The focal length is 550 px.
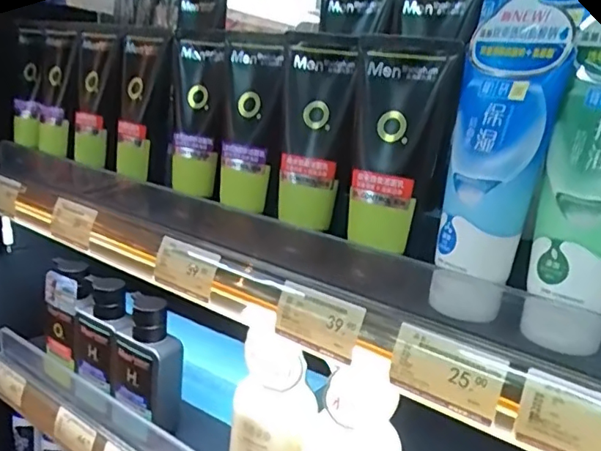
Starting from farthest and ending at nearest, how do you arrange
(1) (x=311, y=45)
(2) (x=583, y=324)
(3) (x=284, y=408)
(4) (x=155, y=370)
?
(4) (x=155, y=370)
(3) (x=284, y=408)
(1) (x=311, y=45)
(2) (x=583, y=324)

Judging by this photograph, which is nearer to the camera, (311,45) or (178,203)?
(311,45)

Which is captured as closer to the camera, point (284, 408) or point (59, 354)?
point (284, 408)

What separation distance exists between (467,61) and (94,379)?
0.468 m

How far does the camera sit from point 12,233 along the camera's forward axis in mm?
644

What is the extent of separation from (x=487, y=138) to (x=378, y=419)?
8.54 inches

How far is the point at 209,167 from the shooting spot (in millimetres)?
456

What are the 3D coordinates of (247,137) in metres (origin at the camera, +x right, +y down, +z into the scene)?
(-0.042, -0.069, 0.432)

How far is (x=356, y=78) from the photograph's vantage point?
371 millimetres

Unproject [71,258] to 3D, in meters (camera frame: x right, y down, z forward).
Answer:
(-0.242, 0.034, 0.584)

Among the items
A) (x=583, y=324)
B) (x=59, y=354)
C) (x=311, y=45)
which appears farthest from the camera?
(x=59, y=354)

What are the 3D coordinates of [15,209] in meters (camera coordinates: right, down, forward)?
(-0.296, -0.016, 0.575)

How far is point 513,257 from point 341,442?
0.644ft

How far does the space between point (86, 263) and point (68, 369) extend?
112 millimetres

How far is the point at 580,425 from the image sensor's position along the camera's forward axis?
0.904 feet

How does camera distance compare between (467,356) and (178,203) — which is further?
(178,203)

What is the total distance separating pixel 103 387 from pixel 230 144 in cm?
29.7

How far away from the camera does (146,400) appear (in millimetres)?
522

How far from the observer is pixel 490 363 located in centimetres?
30.5

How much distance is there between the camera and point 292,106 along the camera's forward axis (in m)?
0.394

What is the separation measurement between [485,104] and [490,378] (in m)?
0.155

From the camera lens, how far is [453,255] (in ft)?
1.076

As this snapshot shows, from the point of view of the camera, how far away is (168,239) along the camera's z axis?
0.459 m
